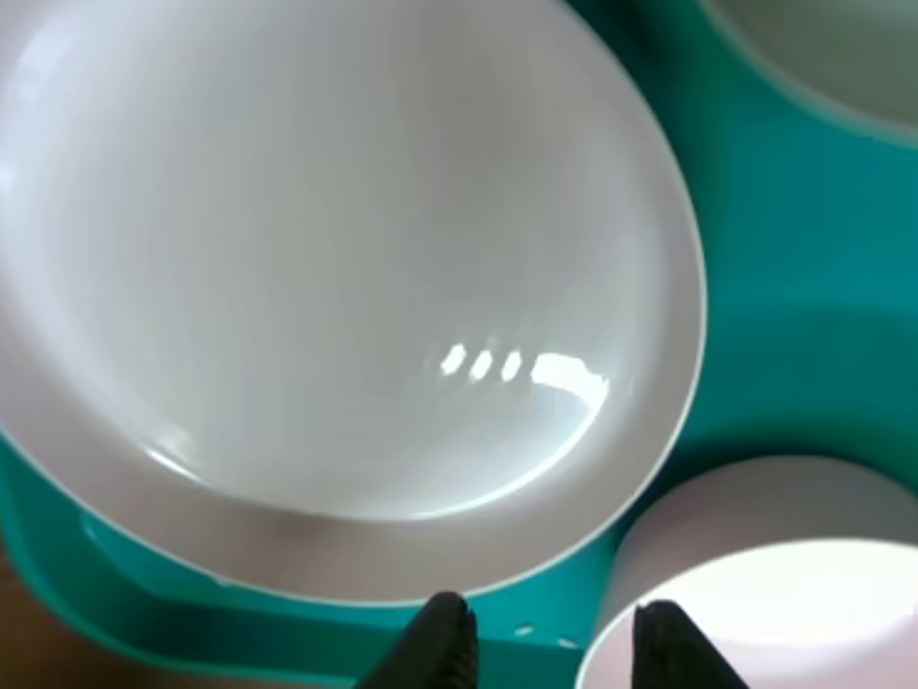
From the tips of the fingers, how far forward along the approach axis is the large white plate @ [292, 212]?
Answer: About 10.9 centimeters.
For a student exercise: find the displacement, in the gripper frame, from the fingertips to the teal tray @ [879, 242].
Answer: 7.5 centimeters right, 1.2 centimeters up and 10.8 centimeters forward.
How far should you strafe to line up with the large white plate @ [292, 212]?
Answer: 6.0 centimeters left.
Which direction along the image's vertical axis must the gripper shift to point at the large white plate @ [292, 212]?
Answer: Up.
